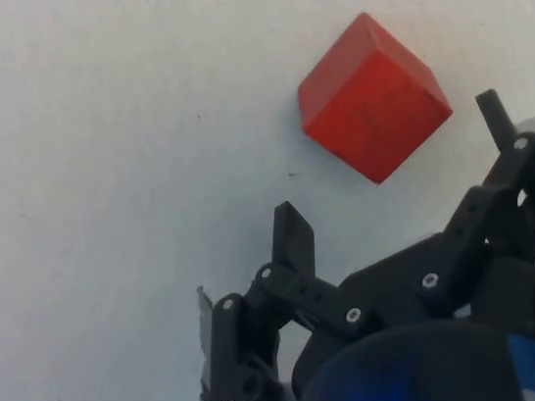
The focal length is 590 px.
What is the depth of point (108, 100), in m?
0.30
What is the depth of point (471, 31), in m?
0.30
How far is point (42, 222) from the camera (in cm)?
34.6
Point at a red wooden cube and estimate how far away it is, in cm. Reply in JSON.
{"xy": [374, 95], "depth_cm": 25.8}
